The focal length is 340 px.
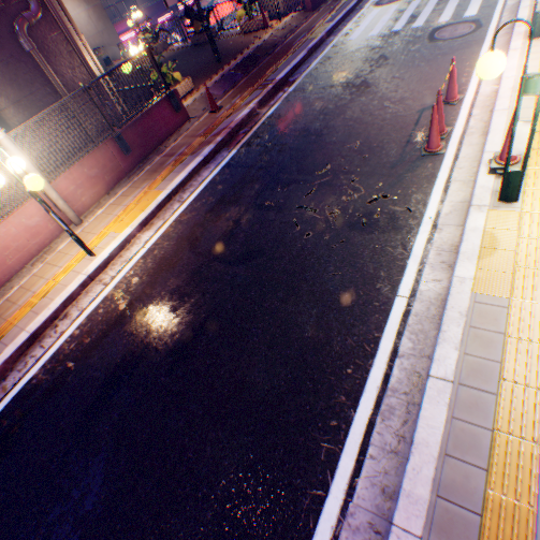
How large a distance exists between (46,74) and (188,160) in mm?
3948

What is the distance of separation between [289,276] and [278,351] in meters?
1.31

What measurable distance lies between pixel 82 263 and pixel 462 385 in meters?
7.03

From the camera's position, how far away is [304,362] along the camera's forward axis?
4.30 m

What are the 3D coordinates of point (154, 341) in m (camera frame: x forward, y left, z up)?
(5.33, 1.80, -1.11)

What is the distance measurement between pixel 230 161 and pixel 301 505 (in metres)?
7.49

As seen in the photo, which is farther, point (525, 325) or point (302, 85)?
point (302, 85)

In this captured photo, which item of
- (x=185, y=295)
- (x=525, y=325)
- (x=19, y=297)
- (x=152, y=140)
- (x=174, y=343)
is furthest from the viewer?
(x=152, y=140)

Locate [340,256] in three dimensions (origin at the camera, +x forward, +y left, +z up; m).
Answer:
(5.34, -1.10, 0.22)

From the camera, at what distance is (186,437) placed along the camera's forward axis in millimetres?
4124

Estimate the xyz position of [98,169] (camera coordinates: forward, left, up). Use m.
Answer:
(8.75, 4.36, 2.56)

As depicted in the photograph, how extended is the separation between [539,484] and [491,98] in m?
7.15

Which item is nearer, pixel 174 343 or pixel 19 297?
pixel 174 343

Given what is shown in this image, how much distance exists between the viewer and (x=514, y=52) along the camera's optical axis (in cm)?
757

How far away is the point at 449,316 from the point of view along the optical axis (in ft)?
12.8

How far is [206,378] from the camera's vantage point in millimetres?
4590

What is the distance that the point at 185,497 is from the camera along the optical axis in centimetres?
367

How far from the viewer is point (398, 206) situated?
18.6 ft

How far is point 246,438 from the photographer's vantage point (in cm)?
389

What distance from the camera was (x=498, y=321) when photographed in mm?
3679

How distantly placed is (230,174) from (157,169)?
2.36 metres

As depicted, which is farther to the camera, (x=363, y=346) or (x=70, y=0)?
(x=70, y=0)

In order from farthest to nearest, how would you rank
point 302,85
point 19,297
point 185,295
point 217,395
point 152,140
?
point 302,85 → point 152,140 → point 19,297 → point 185,295 → point 217,395
